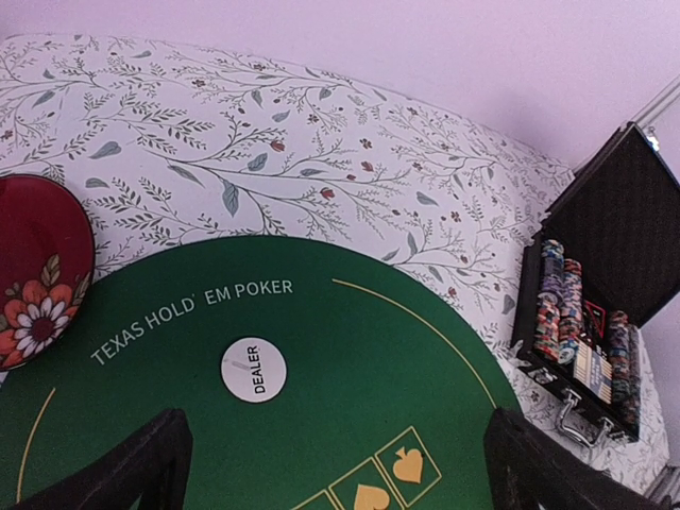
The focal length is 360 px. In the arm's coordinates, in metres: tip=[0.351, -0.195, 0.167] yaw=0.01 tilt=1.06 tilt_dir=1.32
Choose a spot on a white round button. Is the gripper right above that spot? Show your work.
White round button: pixel (253, 366)
Spot straight below the gripper: (241, 441)
Error right in the image ≈ 0.004 m
Error up in the image ≈ 0.055 m
Image right, in the arm's axes = (cos(yaw), sin(yaw)) = (cos(0.01), sin(0.01)) = (1.000, 0.010)
Image up, in the arm's axes = (-sin(yaw), cos(yaw)) = (-0.010, 1.000)
Move = error right * image right + error up * image up = 0.004 * (1.000, 0.010) + 0.055 * (-0.010, 1.000) = (0.003, 0.055) m
Goal = tip + move = (0.351, -0.195) + (0.003, 0.055) = (0.354, -0.140) m
Distance to move = sqrt(0.003^2 + 0.055^2) = 0.055 m
Lined up (within 0.02 m)? 0.055 >= 0.02, so no
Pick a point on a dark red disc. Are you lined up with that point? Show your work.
Dark red disc: pixel (46, 231)
Spot straight below the gripper: (241, 441)
Error right in the image ≈ -0.176 m
Error up in the image ≈ 0.122 m
Image right, in the arm's axes = (cos(yaw), sin(yaw)) = (cos(0.01), sin(0.01)) = (1.000, 0.010)
Image up, in the arm's axes = (-sin(yaw), cos(yaw)) = (-0.010, 1.000)
Move = error right * image right + error up * image up = -0.176 * (1.000, 0.010) + 0.122 * (-0.010, 1.000) = (-0.177, 0.120) m
Goal = tip + move = (0.351, -0.195) + (-0.177, 0.120) = (0.174, -0.075) m
Distance to move = sqrt((-0.177)^2 + 0.120^2) = 0.214 m
Lined up (within 0.02 m)? 0.214 >= 0.02, so no
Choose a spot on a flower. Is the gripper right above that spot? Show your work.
Flower: pixel (38, 316)
Spot straight below the gripper: (241, 441)
Error right in the image ≈ -0.156 m
Error up in the image ≈ 0.057 m
Image right, in the arm's axes = (cos(yaw), sin(yaw)) = (cos(0.01), sin(0.01)) = (1.000, 0.010)
Image up, in the arm's axes = (-sin(yaw), cos(yaw)) = (-0.010, 1.000)
Move = error right * image right + error up * image up = -0.156 * (1.000, 0.010) + 0.057 * (-0.010, 1.000) = (-0.157, 0.055) m
Goal = tip + move = (0.351, -0.195) + (-0.157, 0.055) = (0.194, -0.140) m
Distance to move = sqrt((-0.157)^2 + 0.055^2) = 0.166 m
Lined up (within 0.02 m)? 0.166 >= 0.02, so no
